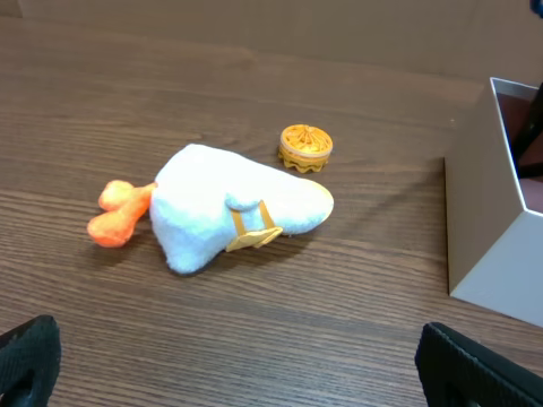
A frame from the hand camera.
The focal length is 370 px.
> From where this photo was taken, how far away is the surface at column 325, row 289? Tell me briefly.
26.9 cm.
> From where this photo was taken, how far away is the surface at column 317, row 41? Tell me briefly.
55.4 cm.
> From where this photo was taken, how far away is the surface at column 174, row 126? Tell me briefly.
39.3 cm.
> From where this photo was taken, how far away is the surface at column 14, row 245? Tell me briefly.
25.6 cm.
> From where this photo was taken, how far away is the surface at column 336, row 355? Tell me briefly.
23.5 cm.
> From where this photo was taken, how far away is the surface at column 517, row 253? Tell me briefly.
23.5 cm.
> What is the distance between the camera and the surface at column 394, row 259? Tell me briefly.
Somewhere near 30.0 cm.
